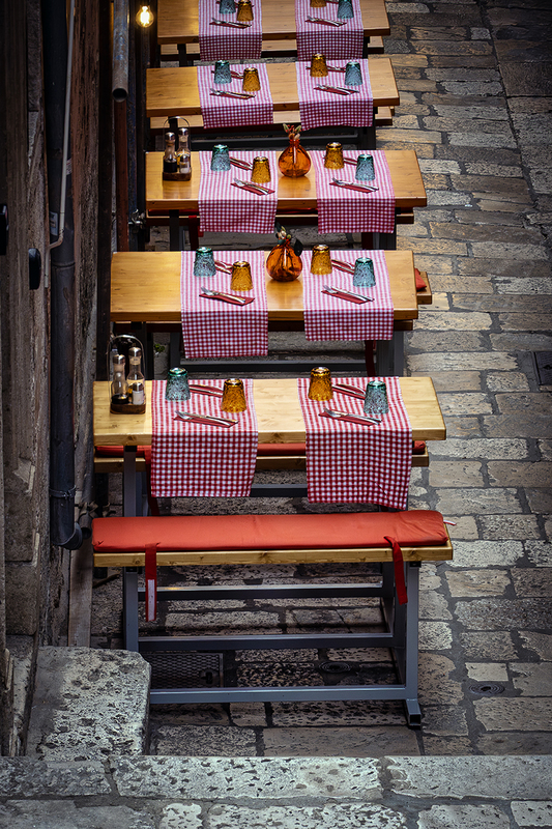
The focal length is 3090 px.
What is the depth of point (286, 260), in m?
11.676
